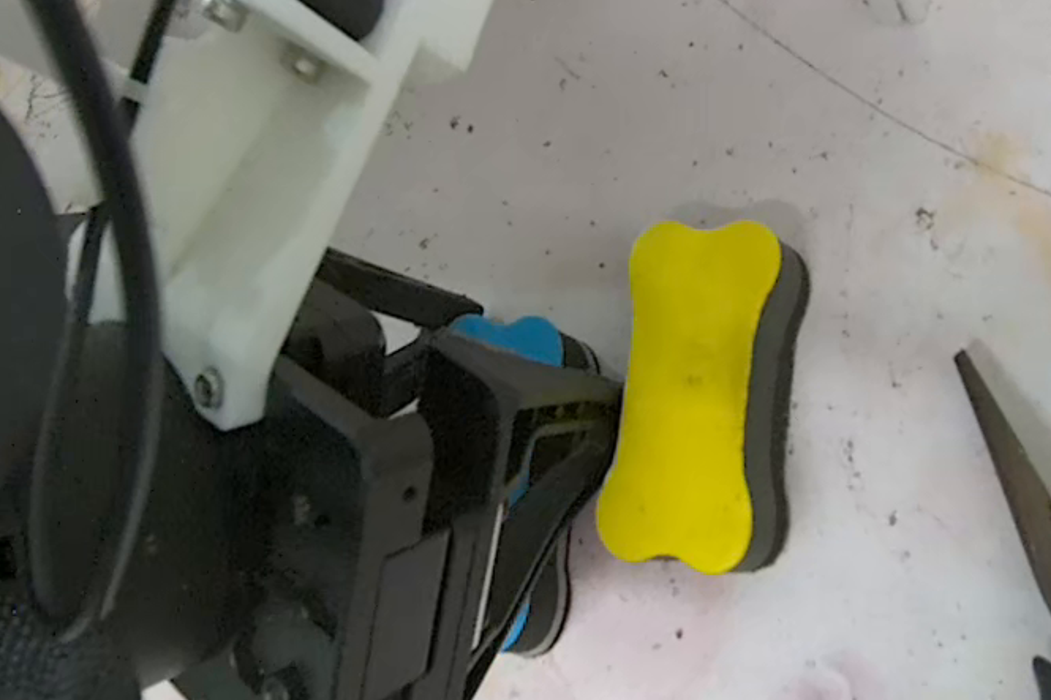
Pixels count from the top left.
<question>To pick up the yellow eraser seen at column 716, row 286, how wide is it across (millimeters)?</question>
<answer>36 millimeters wide.</answer>
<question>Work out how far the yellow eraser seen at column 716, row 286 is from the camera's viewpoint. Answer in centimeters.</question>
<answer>Approximately 23.5 centimeters.</answer>
